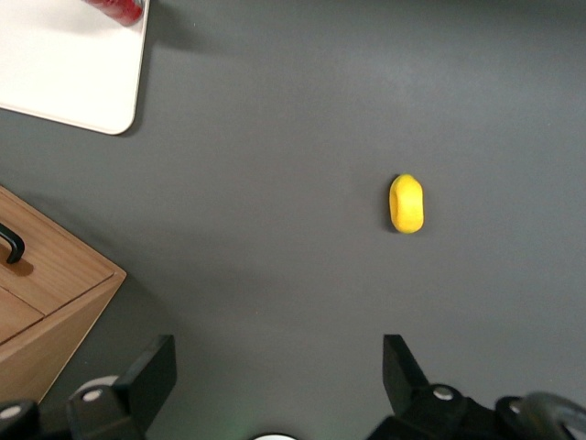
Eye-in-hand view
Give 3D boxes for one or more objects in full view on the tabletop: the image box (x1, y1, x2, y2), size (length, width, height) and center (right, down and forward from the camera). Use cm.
1. yellow oval object: [389, 174, 424, 234]; [8.0, 4.3, 5.1]; [16.1, -2.5, 51.3] cm

